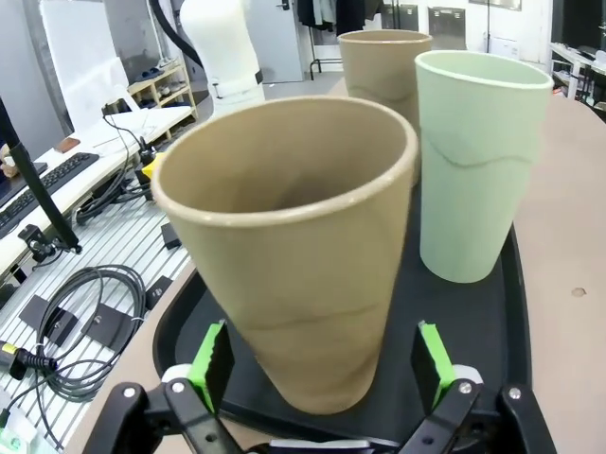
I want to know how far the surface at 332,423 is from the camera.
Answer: 18.2 centimeters
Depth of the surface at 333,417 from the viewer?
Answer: 18.5 centimeters
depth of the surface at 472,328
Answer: 21.4 centimeters
